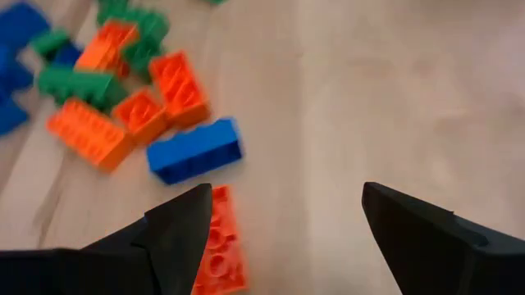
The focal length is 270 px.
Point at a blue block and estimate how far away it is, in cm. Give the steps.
Position in the image: (195, 151)
Opposite edges: (150, 168), (239, 135)
Size in the image = √((239 - 150)² + (168 - 135)²) = 95 px
Physical size ≈ 6.6 cm
Depth = focal length × physical size / size in the image = 270 × 6.6 / 95 = 18.8 cm
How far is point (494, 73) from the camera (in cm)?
25.3
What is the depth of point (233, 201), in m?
0.201
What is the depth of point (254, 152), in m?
0.220
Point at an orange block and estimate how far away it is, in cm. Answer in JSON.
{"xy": [219, 245], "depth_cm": 16.6}
